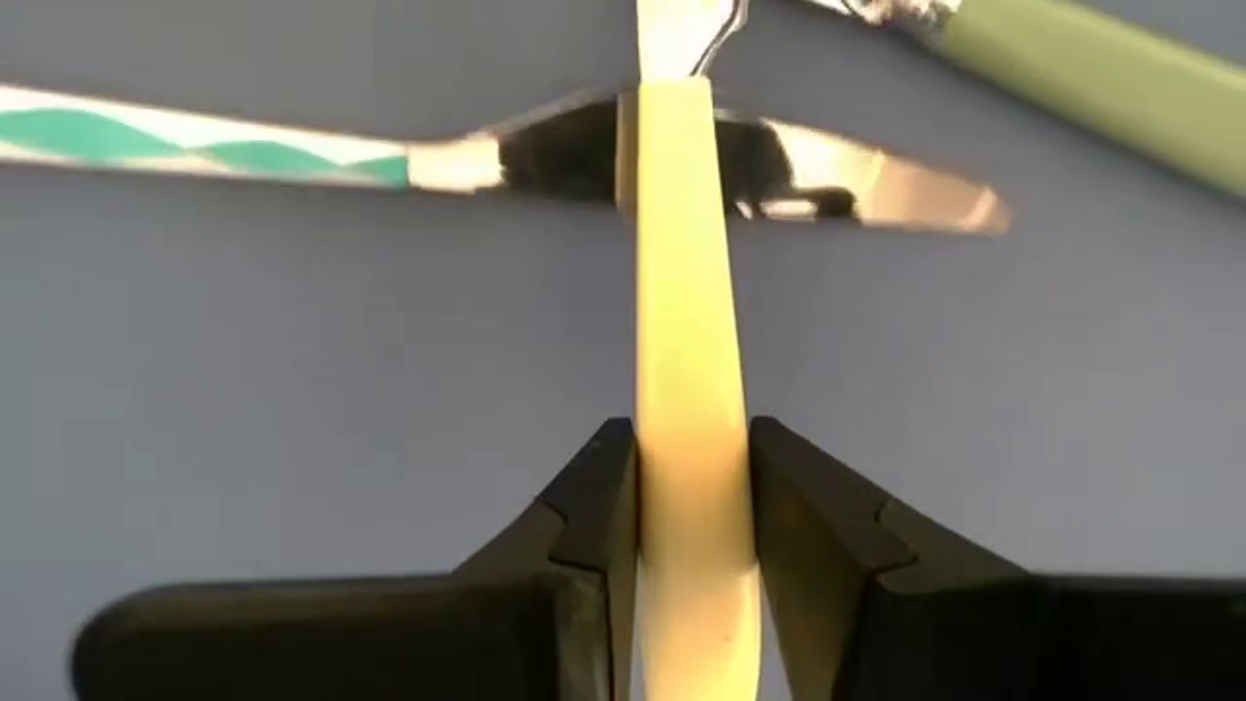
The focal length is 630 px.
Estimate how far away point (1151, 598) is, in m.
0.034
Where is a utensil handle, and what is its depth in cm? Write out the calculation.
Location: (697, 557)
Opposite edges: (636, 391), (741, 389)
Apparent size = √((741 - 636)² + (391 - 389)²) = 105 px
Physical size ≈ 1.6 cm
Distance = focal length × physical size / apparent size = 630 × 1.6 / 105 = 9.6 cm
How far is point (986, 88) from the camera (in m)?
0.120
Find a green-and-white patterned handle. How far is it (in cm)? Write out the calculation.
Location: (63, 129)
Opposite edges: (199, 174), (206, 116)
Apparent size = √((206 - 199)² + (174 - 116)²) = 58 px
Physical size ≈ 1.0 cm
Distance = focal length × physical size / apparent size = 630 × 1.0 / 58 = 10.9 cm
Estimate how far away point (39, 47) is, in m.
0.108
